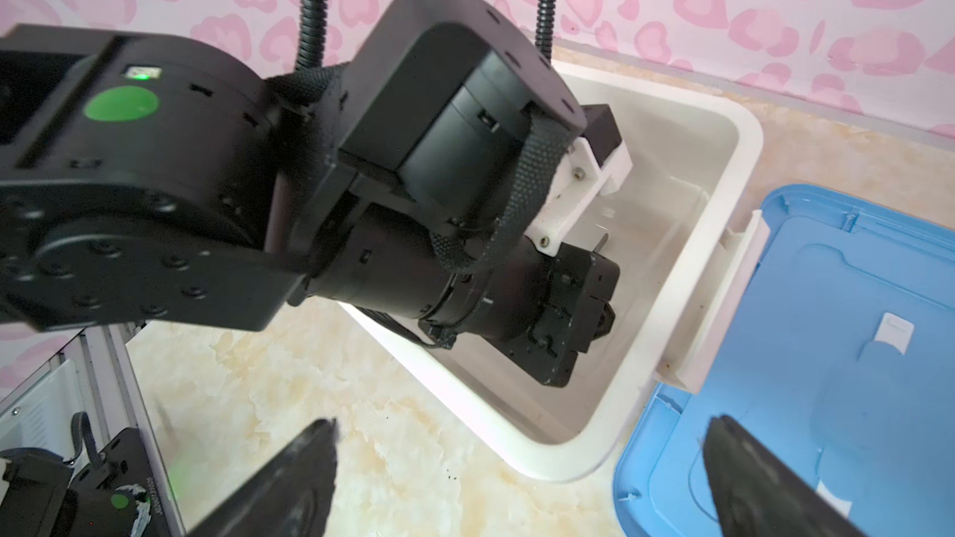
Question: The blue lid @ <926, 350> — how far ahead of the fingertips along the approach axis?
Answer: 152 millimeters

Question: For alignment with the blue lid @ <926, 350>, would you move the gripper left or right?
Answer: Right

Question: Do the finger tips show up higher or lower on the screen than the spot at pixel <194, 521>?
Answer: Higher

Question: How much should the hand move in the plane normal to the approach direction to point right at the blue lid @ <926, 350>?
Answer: 308 millimeters to the right, 125 millimeters down

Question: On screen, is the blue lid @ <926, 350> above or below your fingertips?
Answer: Above

